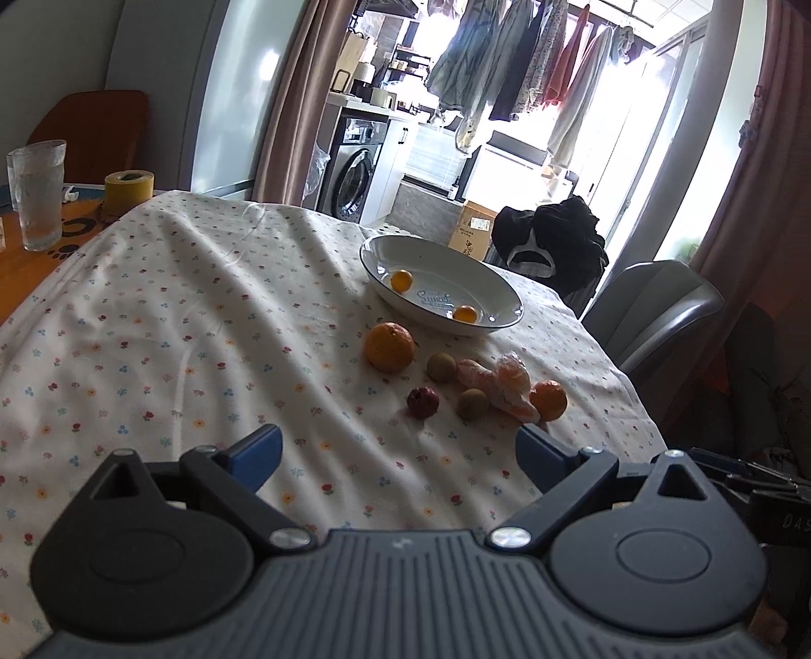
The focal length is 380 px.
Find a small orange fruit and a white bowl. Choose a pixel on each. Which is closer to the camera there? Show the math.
Small orange fruit: pixel (390, 344), depth ≈ 30.6 cm
White bowl: pixel (449, 280), depth ≈ 49.5 cm
Compare the depths: 30.6 < 49.5
Closer to the camera: small orange fruit
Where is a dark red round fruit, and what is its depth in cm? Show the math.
Location: (424, 401)
Edges: (408, 409), (437, 394)
Size in the image = sqrt((437 - 408)^2 + (409 - 394)^2) = 33 px
True size ≈ 2.4 cm
Distance from the camera = focal length * true size / size in the image = 380 * 2.4 / 33 = 27.6 cm
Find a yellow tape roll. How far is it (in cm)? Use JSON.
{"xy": [127, 188], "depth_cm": 38.3}
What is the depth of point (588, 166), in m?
2.18
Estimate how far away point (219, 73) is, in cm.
71.5
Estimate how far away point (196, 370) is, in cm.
24.8
